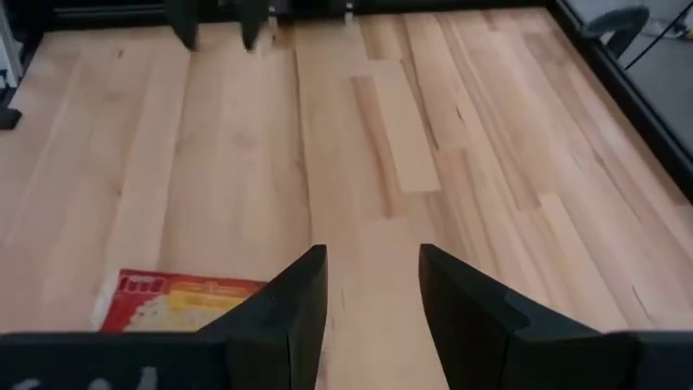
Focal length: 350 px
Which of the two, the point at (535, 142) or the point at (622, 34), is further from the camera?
the point at (622, 34)
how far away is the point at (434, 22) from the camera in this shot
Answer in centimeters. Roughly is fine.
51cm
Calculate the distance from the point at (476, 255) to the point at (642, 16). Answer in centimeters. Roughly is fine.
43cm
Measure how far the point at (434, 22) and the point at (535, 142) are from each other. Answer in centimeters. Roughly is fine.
24cm
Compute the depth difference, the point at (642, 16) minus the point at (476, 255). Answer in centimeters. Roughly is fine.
14cm
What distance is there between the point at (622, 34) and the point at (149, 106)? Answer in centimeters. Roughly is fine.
61cm
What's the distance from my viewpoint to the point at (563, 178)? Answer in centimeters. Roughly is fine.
37cm
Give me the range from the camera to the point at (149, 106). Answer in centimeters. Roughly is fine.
40cm
